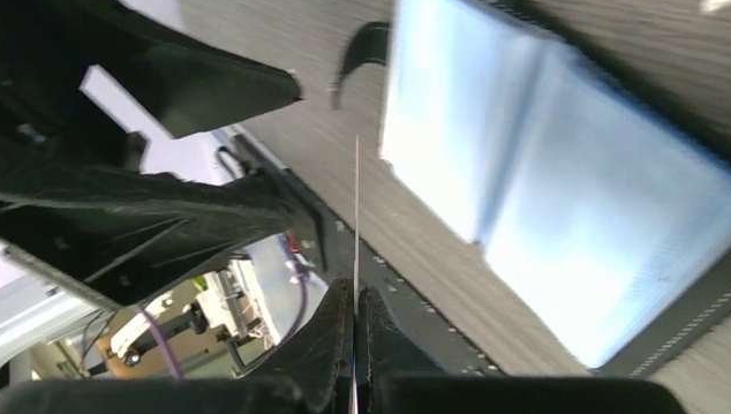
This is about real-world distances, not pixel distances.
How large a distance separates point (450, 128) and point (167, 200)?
108 mm

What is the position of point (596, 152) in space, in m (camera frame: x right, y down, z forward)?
(0.067, -0.015, 0.144)

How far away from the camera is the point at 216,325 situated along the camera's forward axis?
1.50m

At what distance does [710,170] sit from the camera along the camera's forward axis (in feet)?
0.39

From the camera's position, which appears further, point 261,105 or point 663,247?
point 261,105

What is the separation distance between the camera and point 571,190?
0.16 metres

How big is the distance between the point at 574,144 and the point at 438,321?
0.18m

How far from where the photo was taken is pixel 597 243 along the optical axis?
0.511ft

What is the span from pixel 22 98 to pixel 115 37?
4.5cm

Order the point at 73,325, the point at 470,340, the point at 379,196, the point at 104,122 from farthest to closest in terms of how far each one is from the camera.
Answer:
the point at 73,325 > the point at 379,196 > the point at 470,340 > the point at 104,122

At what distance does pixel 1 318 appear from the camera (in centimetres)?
41.4

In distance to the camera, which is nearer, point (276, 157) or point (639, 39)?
point (639, 39)

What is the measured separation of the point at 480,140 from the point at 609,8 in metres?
0.06

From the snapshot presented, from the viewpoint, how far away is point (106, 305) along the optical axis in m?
0.19

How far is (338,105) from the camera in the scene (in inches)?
12.15

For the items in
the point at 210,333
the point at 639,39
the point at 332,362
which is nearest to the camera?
the point at 332,362

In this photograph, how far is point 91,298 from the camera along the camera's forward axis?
188 millimetres

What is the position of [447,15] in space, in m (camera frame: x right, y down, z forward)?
(0.028, -0.065, 0.174)

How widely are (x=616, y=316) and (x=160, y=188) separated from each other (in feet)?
0.52

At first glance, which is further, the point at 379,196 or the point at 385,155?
the point at 379,196

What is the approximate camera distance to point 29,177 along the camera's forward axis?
15.5cm

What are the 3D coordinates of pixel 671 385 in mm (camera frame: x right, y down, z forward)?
(104, 61, 164)
